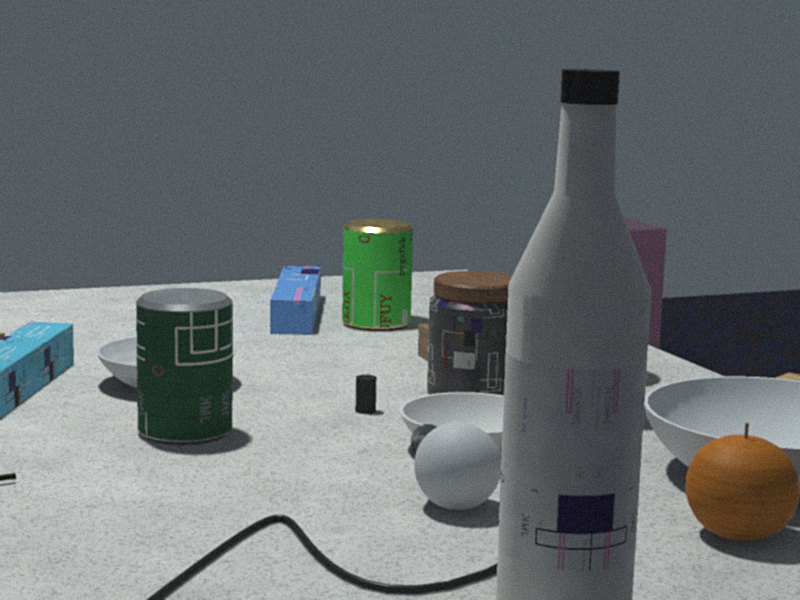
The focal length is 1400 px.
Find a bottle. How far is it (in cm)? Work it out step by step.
Pixel: (575, 374)
Endpoints: (507, 332), (647, 338)
Size in the image = √((647 - 507)² + (338 - 332)²) = 140 px
Actual size ≈ 7.4 cm
Distance = focal length · actual size / size in the image = 1400 · 7.4 / 140 = 74.0 cm
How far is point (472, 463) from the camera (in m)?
0.916
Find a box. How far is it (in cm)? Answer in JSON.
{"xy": [295, 300], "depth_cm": 144.0}
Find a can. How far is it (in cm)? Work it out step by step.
Pixel: (377, 274)
Endpoints: (376, 330), (378, 219)
Size in the image = √((378 - 376)² + (330 - 219)²) = 111 px
Actual size ≈ 11.7 cm
Distance = focal length · actual size / size in the image = 1400 · 11.7 / 111 = 147.6 cm
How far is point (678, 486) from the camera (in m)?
1.004
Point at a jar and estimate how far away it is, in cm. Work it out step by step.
Pixel: (468, 332)
Endpoints: (467, 391), (471, 271)
Size in the image = √((471 - 467)² + (391 - 271)²) = 120 px
Actual size ≈ 10.6 cm
Distance = focal length · actual size / size in the image = 1400 · 10.6 / 120 = 123.7 cm
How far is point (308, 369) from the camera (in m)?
1.308
